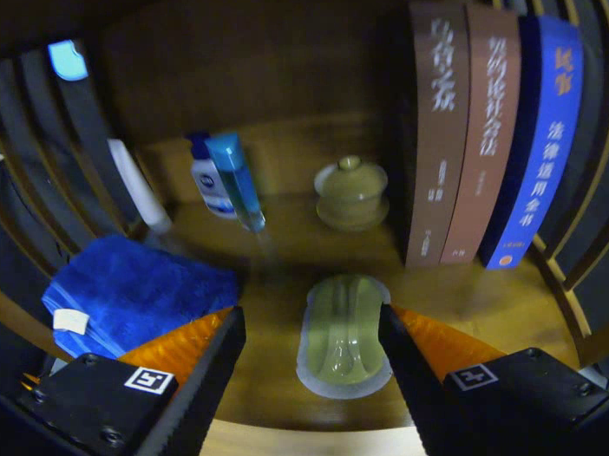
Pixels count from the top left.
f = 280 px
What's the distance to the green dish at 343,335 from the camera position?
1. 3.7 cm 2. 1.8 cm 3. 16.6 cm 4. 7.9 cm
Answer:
3. 16.6 cm
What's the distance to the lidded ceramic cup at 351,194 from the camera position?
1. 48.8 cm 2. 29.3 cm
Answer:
2. 29.3 cm
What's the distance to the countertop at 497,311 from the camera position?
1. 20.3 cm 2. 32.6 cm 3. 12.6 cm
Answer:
1. 20.3 cm
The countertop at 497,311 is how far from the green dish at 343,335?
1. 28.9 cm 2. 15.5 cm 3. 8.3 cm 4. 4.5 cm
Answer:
2. 15.5 cm
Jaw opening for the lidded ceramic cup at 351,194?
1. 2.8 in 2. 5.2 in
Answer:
1. 2.8 in
